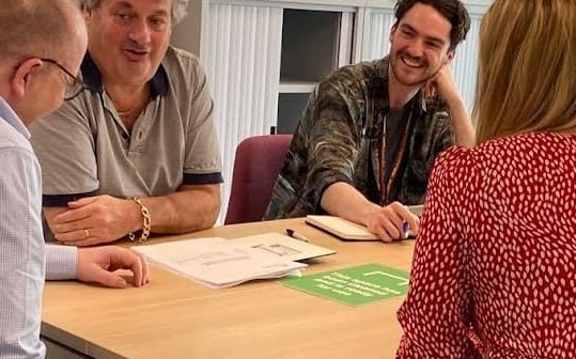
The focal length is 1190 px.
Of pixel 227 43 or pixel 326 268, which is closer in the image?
pixel 326 268

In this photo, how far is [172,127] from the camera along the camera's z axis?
273 centimetres

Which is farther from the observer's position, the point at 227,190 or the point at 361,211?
the point at 227,190

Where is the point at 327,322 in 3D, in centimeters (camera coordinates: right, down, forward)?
(7, 25, 206)

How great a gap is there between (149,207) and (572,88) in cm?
110

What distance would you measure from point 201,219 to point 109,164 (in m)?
0.24

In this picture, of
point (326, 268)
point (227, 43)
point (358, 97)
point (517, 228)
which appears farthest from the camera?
point (227, 43)

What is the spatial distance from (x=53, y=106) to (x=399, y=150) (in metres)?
1.49

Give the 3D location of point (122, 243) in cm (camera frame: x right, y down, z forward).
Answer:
(-35, 13, 251)

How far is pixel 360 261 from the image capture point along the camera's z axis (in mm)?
2540

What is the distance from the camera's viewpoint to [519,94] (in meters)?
1.76

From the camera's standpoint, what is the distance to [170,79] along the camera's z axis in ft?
9.00

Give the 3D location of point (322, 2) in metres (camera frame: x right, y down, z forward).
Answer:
(0.14, -0.73, 4.90)

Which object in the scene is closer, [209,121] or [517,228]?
[517,228]

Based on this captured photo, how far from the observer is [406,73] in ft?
10.3

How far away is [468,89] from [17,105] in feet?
13.7

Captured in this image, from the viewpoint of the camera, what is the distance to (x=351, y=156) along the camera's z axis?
3.07 meters

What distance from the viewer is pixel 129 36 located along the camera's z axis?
2.57 meters

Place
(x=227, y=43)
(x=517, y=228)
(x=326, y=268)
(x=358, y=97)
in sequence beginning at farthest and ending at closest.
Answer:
1. (x=227, y=43)
2. (x=358, y=97)
3. (x=326, y=268)
4. (x=517, y=228)

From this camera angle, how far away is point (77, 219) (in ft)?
7.89

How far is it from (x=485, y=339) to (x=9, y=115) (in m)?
0.78

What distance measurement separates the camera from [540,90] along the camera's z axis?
175 centimetres

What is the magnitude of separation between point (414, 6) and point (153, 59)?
83cm
